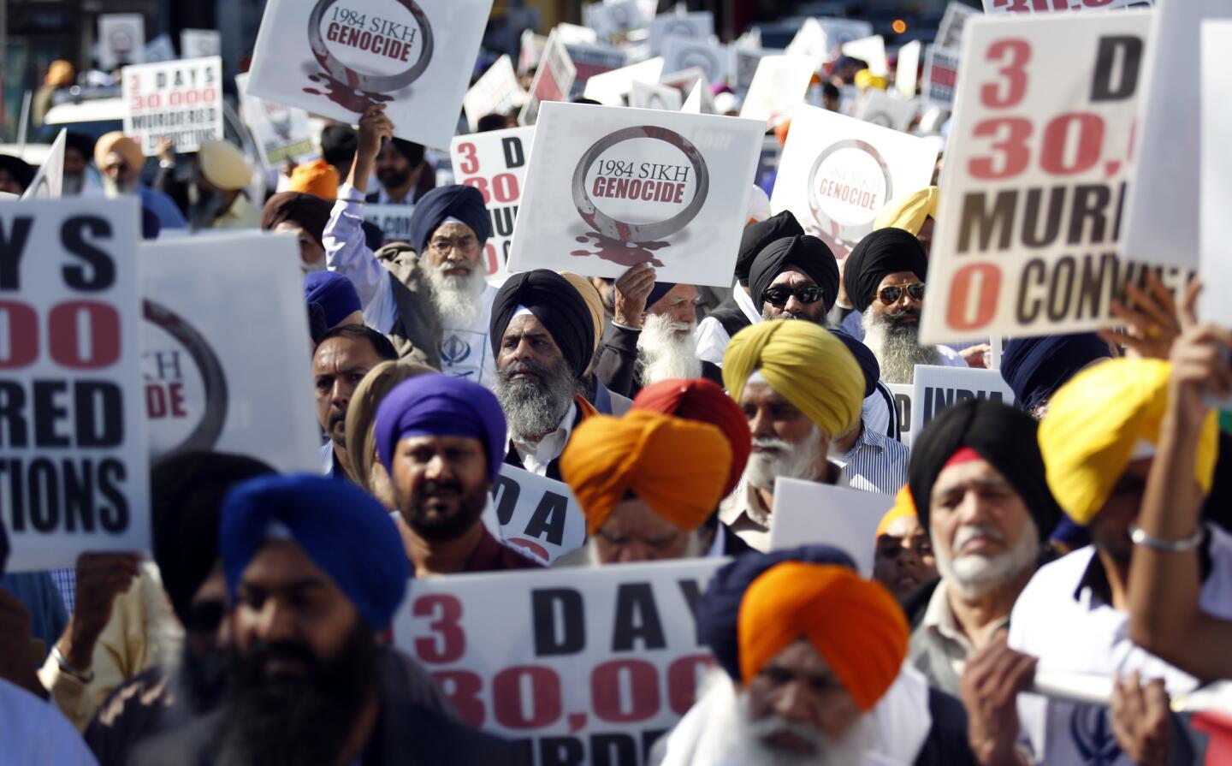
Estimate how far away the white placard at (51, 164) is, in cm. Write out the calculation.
Edge pixels: (66, 129), (25, 199)
Physical span ≈ 22.8 cm
Span in pixels = sqrt((66 - 25)^2 + (199 - 129)^2) = 81 px
Focal length ≈ 3530 px
Depth = focal length * physical span / span in pixels = 3530 * 22.8 / 81 = 993.6 cm
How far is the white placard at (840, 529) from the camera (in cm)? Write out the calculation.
Edge pixels: (772, 507), (876, 536)
Physical span ≈ 24.3 cm
Span in pixels = sqrt((876 - 772)^2 + (536 - 507)^2) = 108 px
Depth = focal length * physical span / span in pixels = 3530 * 24.3 / 108 = 794.2 cm
